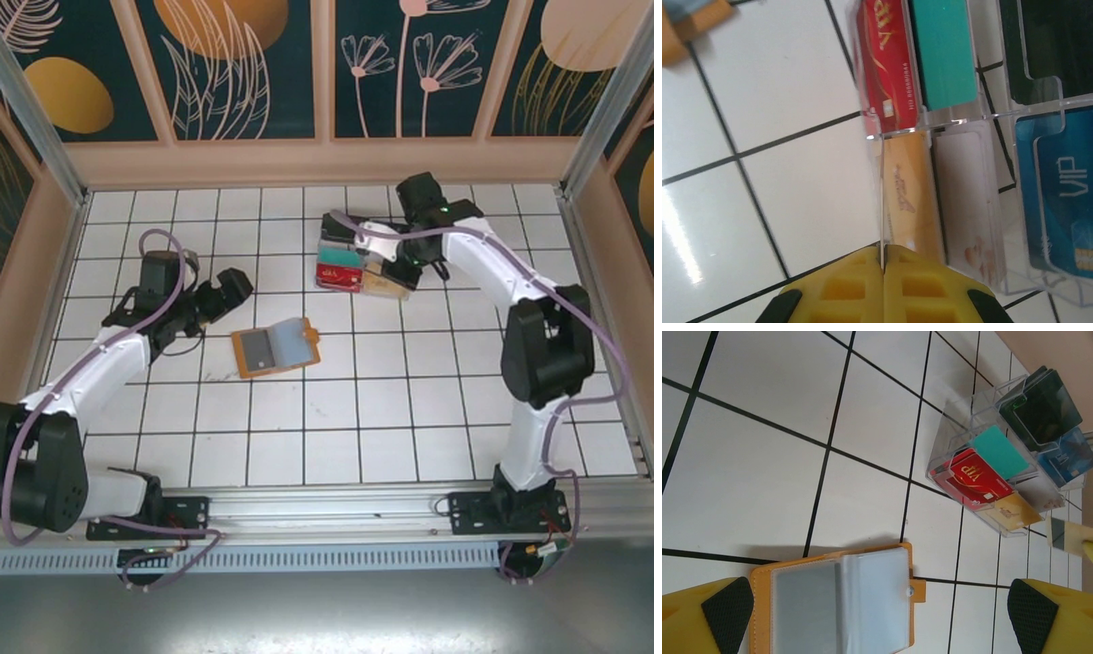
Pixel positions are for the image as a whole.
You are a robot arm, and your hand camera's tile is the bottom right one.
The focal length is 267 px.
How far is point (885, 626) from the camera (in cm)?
23.8
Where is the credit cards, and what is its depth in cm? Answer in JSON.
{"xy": [1002, 452], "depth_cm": 28.7}
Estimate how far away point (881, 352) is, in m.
0.272
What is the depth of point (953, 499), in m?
0.331
